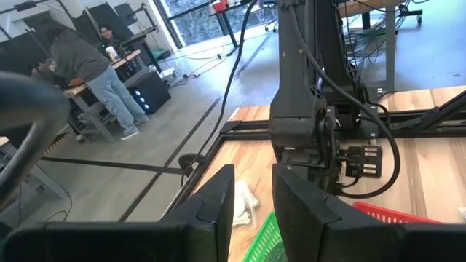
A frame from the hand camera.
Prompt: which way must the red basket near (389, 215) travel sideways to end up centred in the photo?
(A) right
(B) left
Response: B

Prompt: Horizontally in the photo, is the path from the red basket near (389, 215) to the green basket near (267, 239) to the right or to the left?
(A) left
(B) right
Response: A

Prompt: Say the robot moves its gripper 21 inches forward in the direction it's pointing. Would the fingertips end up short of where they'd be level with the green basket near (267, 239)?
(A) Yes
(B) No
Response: B

